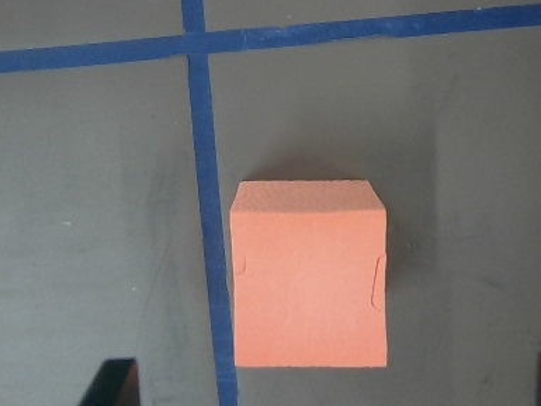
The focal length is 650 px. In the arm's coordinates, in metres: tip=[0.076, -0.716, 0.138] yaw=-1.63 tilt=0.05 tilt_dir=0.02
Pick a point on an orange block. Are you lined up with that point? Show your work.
Orange block: at (308, 238)
Spot straight below the gripper: (320, 276)
Offset right in the image ≈ -0.004 m
Offset up in the image ≈ 0.015 m
Image right, in the arm's axes = (cos(yaw), sin(yaw)) = (cos(-1.63), sin(-1.63)) = (-0.059, -0.998)
Image up, in the arm's axes = (-sin(yaw), cos(yaw)) = (0.998, -0.059)
Move = offset right × image right + offset up × image up = -0.004 × (-0.059, -0.998) + 0.015 × (0.998, -0.059) = (0.015, 0.003) m
Goal = tip + move = (0.076, -0.716) + (0.015, 0.003) = (0.091, -0.713) m
Length of the move = √(0.015² + 0.003²) = 0.015 m
Lined up (within 0.02 m)? 0.015 < 0.02, so yes
